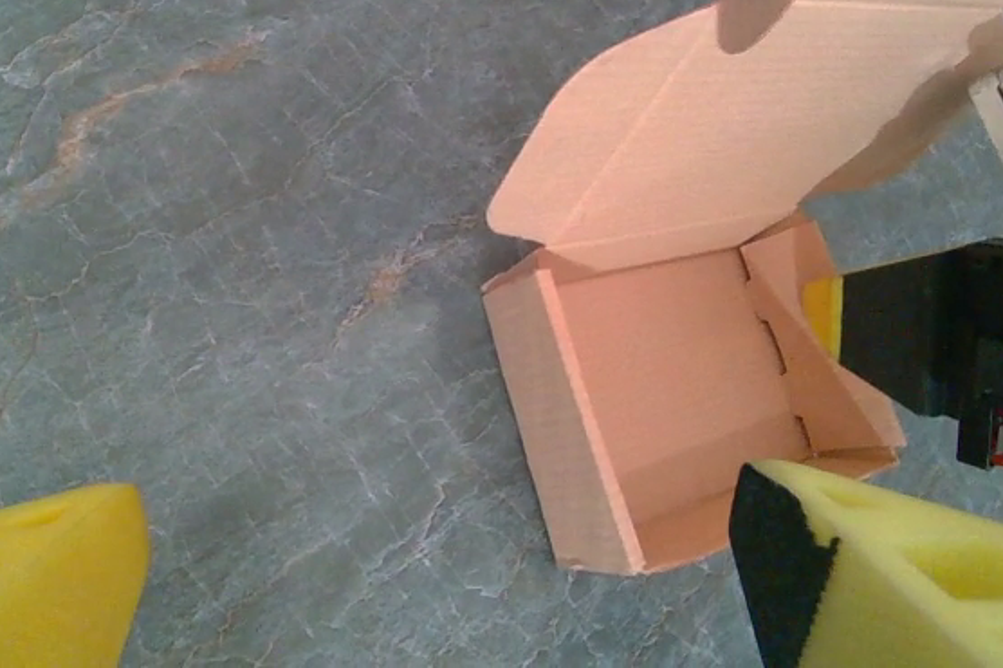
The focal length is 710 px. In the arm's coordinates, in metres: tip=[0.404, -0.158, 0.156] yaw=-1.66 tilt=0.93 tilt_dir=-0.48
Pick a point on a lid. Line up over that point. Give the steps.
Lid: pixel (843, 44)
Where the gripper would land: (227, 510)
Error right in the picture ≈ 0.128 m
Error up in the picture ≈ 0.118 m
Picture right, in the arm's axes = (cos(yaw), sin(yaw)) = (cos(-1.66), sin(-1.66)) = (-0.089, -0.996)
Picture up, in the arm's axes = (-sin(yaw), cos(yaw)) = (0.996, -0.089)
Move = error right × picture right + error up × picture up = 0.128 × (-0.089, -0.996) + 0.118 × (0.996, -0.089) = (0.106, -0.138) m
Goal = tip + move = (0.404, -0.158) + (0.106, -0.138) = (0.510, -0.296) m
Distance to move = √(0.106² + (-0.138)²) = 0.174 m
Lined up already (within 0.02 m)? 0.174 ≥ 0.02, so no
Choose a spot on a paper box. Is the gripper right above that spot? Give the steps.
Paper box: pixel (662, 361)
Where the gripper would land: (227, 510)
Error right in the picture ≈ 0.174 m
Error up in the picture ≈ 0.059 m
Picture right, in the arm's axes = (cos(yaw), sin(yaw)) = (cos(-1.66), sin(-1.66)) = (-0.089, -0.996)
Picture up, in the arm's axes = (-sin(yaw), cos(yaw)) = (0.996, -0.089)
Move = error right × picture right + error up × picture up = 0.174 × (-0.089, -0.996) + 0.059 × (0.996, -0.089) = (0.043, -0.179) m
Goal = tip + move = (0.404, -0.158) + (0.043, -0.179) = (0.447, -0.337) m
Distance to move = √(0.043² + (-0.179)²) = 0.184 m
Lined up (within 0.02 m)? 0.184 ≥ 0.02, so no
